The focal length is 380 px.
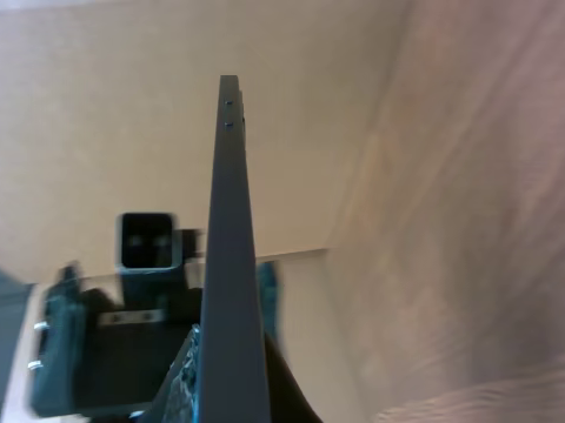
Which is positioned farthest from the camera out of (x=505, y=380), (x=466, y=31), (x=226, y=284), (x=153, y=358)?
(x=505, y=380)

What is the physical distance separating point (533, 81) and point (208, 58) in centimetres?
33.0

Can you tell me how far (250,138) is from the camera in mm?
591

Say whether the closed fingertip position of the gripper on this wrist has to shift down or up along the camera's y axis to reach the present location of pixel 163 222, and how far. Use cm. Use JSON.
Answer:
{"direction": "up", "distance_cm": 2.6}

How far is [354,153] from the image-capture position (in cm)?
67.1

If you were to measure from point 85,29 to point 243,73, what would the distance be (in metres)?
0.19

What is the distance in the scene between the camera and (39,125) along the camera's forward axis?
0.50 m

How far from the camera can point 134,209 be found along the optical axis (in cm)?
69.8

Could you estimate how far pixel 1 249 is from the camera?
74.5 cm

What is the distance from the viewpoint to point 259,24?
0.44m

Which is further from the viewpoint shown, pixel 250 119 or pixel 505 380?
pixel 250 119

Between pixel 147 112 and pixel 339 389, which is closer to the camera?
pixel 147 112

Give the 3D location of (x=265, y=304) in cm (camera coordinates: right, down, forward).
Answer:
(-0.9, 4.9, 20.0)

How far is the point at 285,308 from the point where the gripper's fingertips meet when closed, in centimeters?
93.9

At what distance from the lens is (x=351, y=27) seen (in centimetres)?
46.6

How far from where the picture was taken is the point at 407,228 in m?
0.56

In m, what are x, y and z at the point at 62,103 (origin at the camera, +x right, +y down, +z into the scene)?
(-0.291, -0.143, 0.476)

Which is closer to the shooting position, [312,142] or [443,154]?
[443,154]

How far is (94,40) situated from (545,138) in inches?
17.69

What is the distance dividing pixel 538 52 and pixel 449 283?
269 mm

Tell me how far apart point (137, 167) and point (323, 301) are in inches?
24.56

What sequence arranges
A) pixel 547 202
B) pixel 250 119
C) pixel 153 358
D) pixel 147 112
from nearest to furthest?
pixel 153 358, pixel 547 202, pixel 147 112, pixel 250 119

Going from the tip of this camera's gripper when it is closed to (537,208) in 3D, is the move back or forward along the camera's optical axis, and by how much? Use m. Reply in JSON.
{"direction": "forward", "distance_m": 0.241}

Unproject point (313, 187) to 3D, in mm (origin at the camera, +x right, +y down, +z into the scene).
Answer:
(57, -46, 737)

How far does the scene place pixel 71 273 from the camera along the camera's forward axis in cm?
16.0

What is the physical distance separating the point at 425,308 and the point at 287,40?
1.314 ft

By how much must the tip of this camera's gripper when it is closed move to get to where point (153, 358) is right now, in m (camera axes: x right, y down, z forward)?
(-0.065, 0.052, 0.123)
